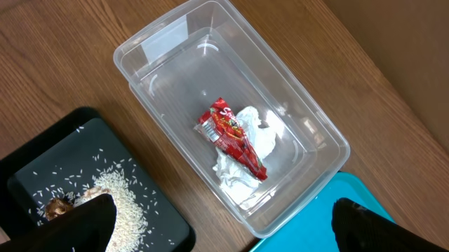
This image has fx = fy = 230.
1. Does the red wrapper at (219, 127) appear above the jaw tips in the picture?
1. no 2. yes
2.
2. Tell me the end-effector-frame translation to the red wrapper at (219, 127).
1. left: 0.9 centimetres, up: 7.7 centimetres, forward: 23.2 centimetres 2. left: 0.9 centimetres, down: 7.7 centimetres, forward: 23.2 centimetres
2.
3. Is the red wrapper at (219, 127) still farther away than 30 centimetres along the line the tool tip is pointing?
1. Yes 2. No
2.
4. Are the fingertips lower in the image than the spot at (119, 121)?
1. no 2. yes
2.
